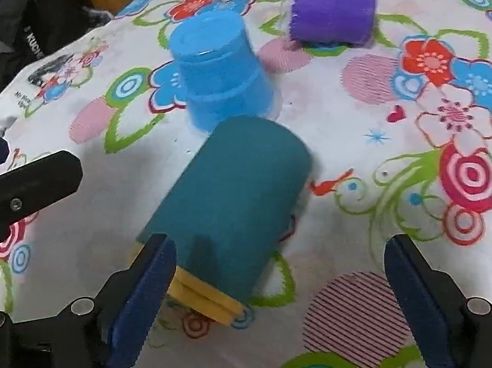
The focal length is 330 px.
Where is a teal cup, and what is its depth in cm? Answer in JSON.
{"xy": [229, 204], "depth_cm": 16.7}
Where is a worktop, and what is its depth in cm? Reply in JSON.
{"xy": [471, 242], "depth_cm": 17.3}
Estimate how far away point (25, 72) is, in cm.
55.3
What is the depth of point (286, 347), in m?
0.157
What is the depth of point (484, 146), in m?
0.209
